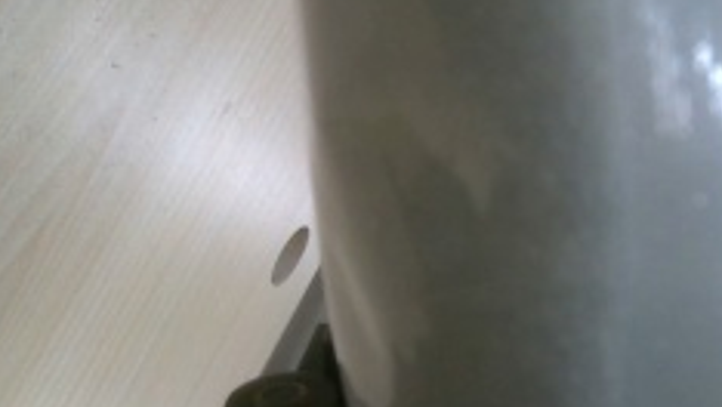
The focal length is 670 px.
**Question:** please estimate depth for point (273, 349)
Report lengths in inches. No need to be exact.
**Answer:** 23

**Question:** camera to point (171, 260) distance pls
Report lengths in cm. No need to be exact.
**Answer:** 35

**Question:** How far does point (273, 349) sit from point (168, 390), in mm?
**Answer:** 174

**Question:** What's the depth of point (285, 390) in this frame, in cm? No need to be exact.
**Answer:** 8

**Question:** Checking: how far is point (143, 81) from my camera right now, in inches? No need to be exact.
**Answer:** 10

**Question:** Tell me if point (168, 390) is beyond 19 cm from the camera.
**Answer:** yes

